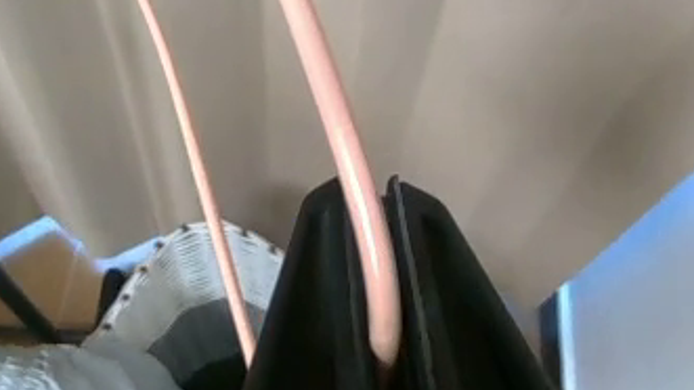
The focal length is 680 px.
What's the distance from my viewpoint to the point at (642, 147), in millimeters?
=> 746 millimeters
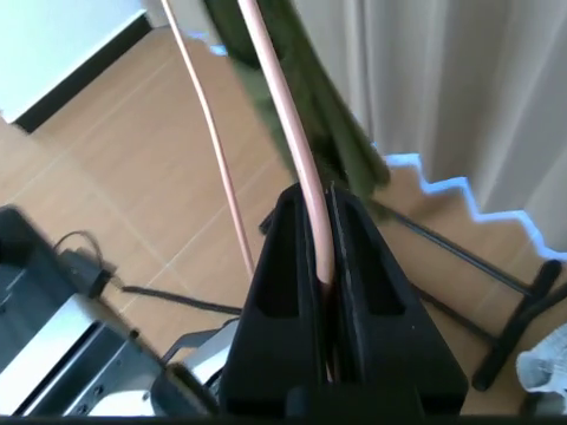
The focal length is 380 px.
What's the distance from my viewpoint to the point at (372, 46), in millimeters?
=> 860 millimeters
